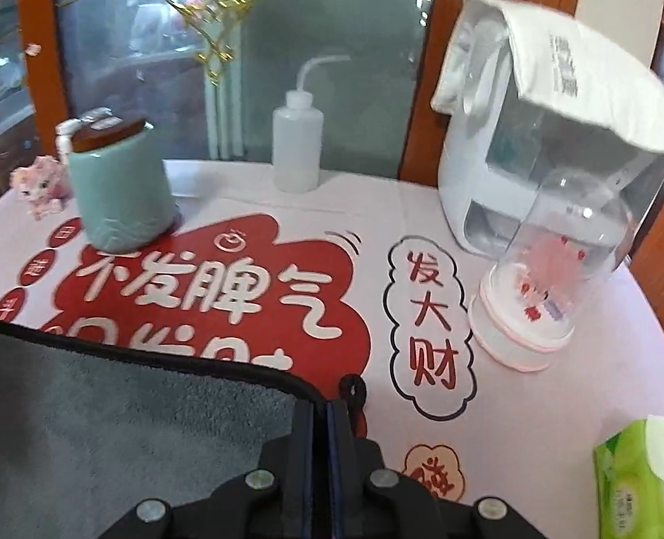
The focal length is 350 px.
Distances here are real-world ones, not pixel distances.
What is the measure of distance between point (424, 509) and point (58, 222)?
0.531 metres

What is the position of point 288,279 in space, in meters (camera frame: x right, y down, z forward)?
(-0.042, 0.009, 0.333)

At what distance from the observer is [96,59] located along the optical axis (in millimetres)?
419

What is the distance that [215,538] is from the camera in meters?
0.050

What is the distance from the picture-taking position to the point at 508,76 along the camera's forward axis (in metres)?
0.241

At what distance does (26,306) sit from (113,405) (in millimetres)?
233

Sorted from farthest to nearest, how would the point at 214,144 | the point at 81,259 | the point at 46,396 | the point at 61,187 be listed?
the point at 214,144, the point at 61,187, the point at 81,259, the point at 46,396

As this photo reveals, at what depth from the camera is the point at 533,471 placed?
208 millimetres

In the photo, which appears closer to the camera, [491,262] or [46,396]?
[46,396]

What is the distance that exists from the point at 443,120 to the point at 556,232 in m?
0.287

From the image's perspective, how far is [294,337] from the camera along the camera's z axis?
283mm

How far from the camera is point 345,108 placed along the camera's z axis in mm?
496

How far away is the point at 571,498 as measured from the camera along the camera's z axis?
0.187 meters

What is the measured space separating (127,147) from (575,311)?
44.1 centimetres

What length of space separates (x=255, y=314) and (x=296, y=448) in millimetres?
218

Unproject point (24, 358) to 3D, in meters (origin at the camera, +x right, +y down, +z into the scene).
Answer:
(-0.232, 0.057, 0.182)

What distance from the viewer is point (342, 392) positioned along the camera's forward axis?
24.7cm

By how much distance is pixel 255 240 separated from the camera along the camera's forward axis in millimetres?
372

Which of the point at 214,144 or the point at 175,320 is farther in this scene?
the point at 214,144

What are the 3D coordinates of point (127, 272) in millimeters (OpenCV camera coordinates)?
(-210, -3, 320)

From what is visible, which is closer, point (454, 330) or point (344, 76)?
point (454, 330)

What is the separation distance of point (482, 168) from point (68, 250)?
471mm

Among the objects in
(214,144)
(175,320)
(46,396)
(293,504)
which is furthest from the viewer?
(214,144)
